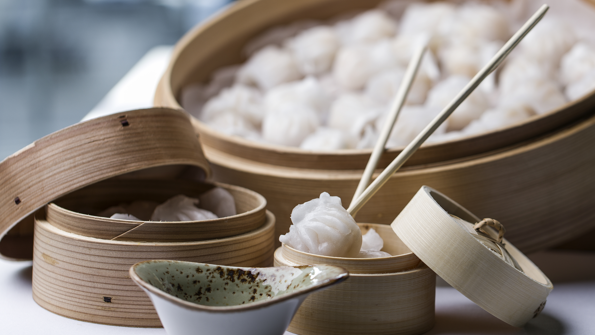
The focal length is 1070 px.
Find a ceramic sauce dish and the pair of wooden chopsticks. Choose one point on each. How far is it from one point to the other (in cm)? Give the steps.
Ceramic sauce dish: at (228, 304), depth ≈ 59.3 cm
Pair of wooden chopsticks: at (434, 123), depth ≈ 66.0 cm
Difference in the image plane ≈ 15.5 cm
Depth difference = 66.0 − 59.3 = 6.7 cm
Distance = √(difference in the image plane² + depth difference²) = √(15.5² + 6.7²) = 16.9 cm
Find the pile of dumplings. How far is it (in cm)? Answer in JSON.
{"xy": [377, 55], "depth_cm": 88.7}
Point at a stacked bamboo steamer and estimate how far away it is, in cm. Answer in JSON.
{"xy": [470, 169], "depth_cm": 68.0}
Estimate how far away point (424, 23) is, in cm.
93.0
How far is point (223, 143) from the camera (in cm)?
73.6
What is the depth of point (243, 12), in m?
0.957
